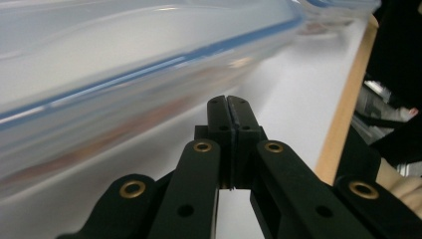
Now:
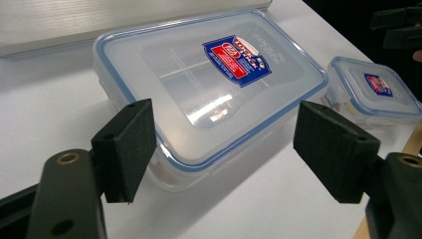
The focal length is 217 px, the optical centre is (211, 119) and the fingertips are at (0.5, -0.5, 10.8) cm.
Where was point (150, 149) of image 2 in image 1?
out of view
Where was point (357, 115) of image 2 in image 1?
[309, 10]
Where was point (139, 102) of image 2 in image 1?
out of view
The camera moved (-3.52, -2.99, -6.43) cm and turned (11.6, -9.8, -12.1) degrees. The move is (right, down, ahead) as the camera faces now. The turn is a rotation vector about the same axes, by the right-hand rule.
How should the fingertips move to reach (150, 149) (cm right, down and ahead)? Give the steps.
In image 1: out of view, so can't triangulate
Estimated depth ≈ 10.1 cm
Right of the camera = (x - centre x) * depth / focal length = (150 - 211) * 10.1 / 217 = -2.8 cm
Down from the camera = (y - centre y) * depth / focal length = (149 - 119) * 10.1 / 217 = 1.4 cm
Offset = (right, down, depth) - fingertips = (-2.8, 1.4, 10.1) - (0.5, -0.5, 10.8) = (-3.3, 1.9, -0.7) cm
Between the fingers? maybe
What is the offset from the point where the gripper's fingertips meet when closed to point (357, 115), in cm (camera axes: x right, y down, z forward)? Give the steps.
In image 1: (309, 10)
Lens distortion: small
Corrected for the turn = (309, 10) rotated by (-11.6, 9.8, 12.1) degrees = (366, 79)
Parallax in y = 79 - 115 = -36 px
Pixels from centre = 79 - 119 = -40 px
Depth = (focal length * move down - pixels from centre * move ahead) / parallax = (217 * (-2.99) - (-40) * (-6.43)) / (-36) = (-648.83 - 257.2) / (-36) = -906.03 / (-36) = 25.2 cm
Right of the camera ≈ 17.2 cm
Down from the camera ≈ -0.6 cm
Offset = (right, down, depth) - fingertips = (17.2, -0.6, 25.2) - (0.5, -0.5, 10.8) = (16.7, -0.1, 14.4) cm
Between the fingers? no
